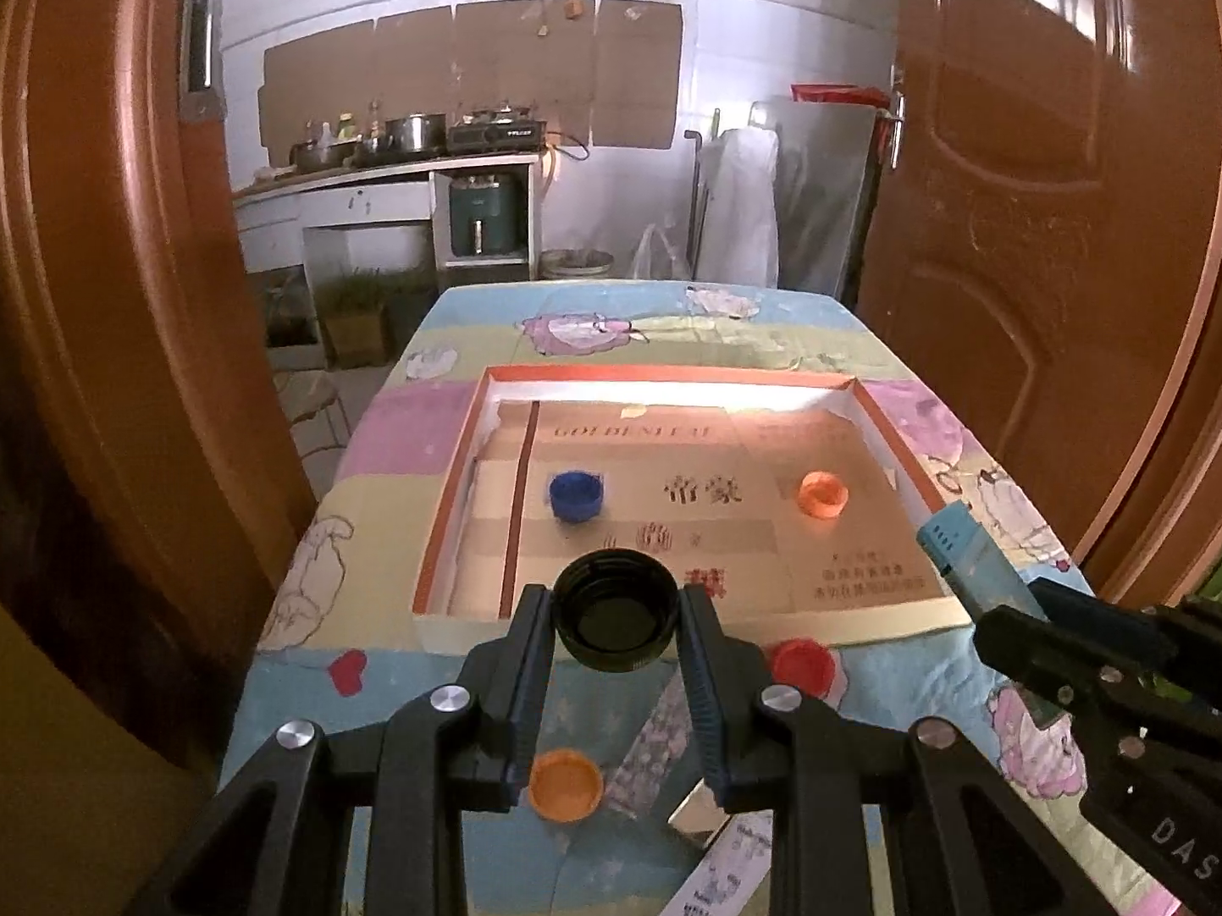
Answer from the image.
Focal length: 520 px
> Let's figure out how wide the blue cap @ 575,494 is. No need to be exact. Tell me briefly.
The blue cap @ 575,494 is approximately 32 millimetres in width.
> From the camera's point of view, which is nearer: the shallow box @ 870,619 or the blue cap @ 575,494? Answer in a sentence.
Of the shallow box @ 870,619 and the blue cap @ 575,494, the one in front from the camera's view is the shallow box.
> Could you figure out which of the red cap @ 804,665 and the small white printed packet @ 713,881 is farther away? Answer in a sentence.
For the red cap @ 804,665 versus the small white printed packet @ 713,881, the deeper object is the red cap.
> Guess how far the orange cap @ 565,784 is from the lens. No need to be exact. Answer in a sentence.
The orange cap @ 565,784 lies at roughly 174 millimetres from the camera.
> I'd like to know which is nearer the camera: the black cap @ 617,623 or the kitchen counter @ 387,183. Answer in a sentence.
Looking at the black cap @ 617,623 and the kitchen counter @ 387,183, the camera sits closer to the black cap.
